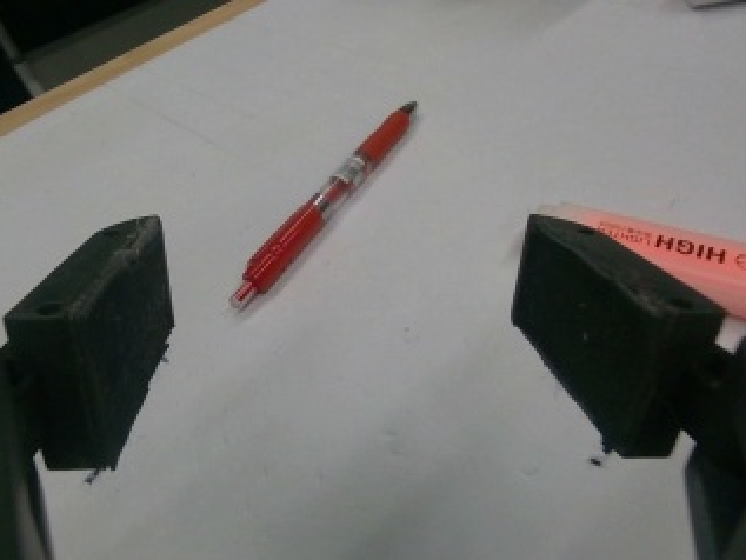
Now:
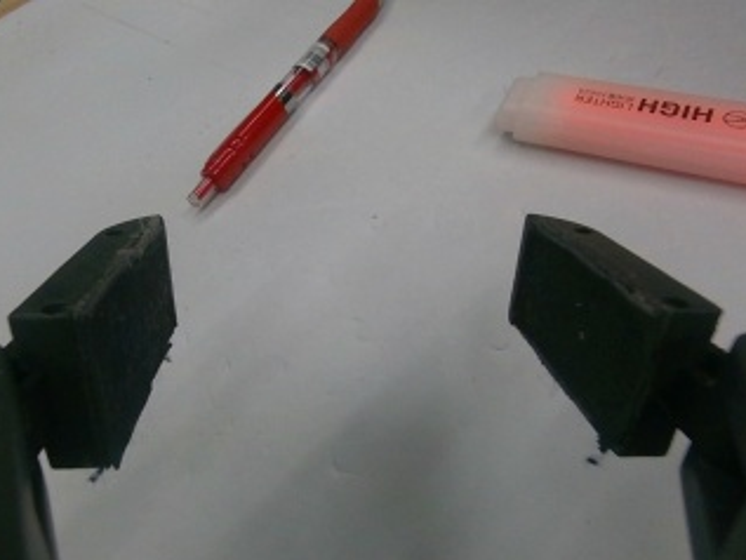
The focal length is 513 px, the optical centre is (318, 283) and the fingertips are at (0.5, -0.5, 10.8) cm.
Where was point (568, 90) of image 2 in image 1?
[589, 221]
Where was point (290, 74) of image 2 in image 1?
[327, 184]
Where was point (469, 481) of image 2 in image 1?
out of view
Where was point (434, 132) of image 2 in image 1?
[462, 249]
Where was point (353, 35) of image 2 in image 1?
[385, 149]
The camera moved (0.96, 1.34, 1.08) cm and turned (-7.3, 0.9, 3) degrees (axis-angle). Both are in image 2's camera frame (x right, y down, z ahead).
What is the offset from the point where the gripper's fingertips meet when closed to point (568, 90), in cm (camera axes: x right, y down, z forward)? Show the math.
Match in image 1: (589, 221)
Lens distortion: small
Without the rotation = (589, 221) rotated by (7.3, -0.9, -3) degrees = (580, 140)
Disparity in y = 140 − 90 = 50 px
Pixels from centre = 140 − 283 = -143 px
Depth = (focal length × move down − pixels from centre × move ahead) / disparity = (513 × 1.34 − (-143) × 1.08) / 50 = (687.42 − (-154.44)) / 50 = 841.86 / 50 = 16.8 cm
Right of the camera = (x − centre x) × depth / focal length = (568 − 318) × 16.8 / 513 = 8.2 cm
Down from the camera = (y − centre y) × depth / focal length = (90 − 283) × 16.8 / 513 = -6.3 cm
From the fingertips = (right, down, depth) − fingertips = (8.2, -6.3, 16.8) − (0.5, -0.5, 10.8) = (7.7, -5.8, 6.0) cm
If I closed now, would that point be between the fingertips? no
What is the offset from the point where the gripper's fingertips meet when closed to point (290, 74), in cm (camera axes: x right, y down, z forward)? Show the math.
Match in image 1: (327, 184)
Lens distortion: small
Without the rotation = (327, 184) rotated by (7.3, -0.9, -3) degrees = (312, 114)
Disparity in y = 114 − 74 = 40 px
Pixels from centre = 114 − 283 = -169 px
Depth = (focal length × move down − pixels from centre × move ahead) / disparity = (513 × 1.34 − (-169) × 1.08) / 40 = (687.42 − (-182.52)) / 40 = 869.94 / 40 = 21.7 cm
Right of the camera = (x − centre x) × depth / focal length = (290 − 318) × 21.7 / 513 = -1.2 cm
Down from the camera = (y − centre y) × depth / focal length = (74 − 283) × 21.7 / 513 = -8.8 cm
From the fingertips = (right, down, depth) − fingertips = (-1.2, -8.8, 21.7) − (0.5, -0.5, 10.8) = (-1.7, -8.3, 10.9) cm
If I closed now, would that point be between the fingertips? no
